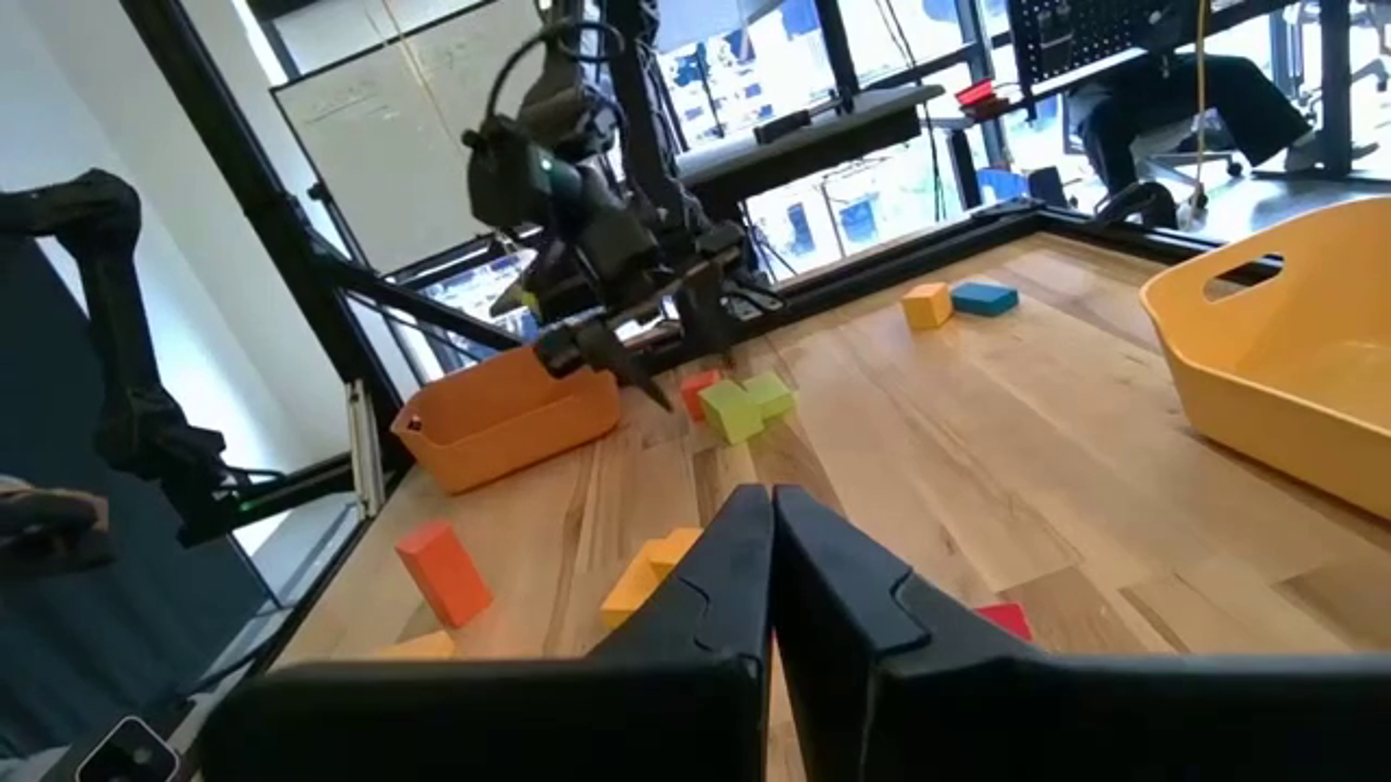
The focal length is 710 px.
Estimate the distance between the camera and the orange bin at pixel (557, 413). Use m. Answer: Somewhere near 0.632 m.
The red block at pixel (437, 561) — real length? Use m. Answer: around 0.065 m
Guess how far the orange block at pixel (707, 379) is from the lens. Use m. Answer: Looks like 0.636 m.
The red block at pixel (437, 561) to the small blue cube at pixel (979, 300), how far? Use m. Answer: Estimated: 0.467 m.
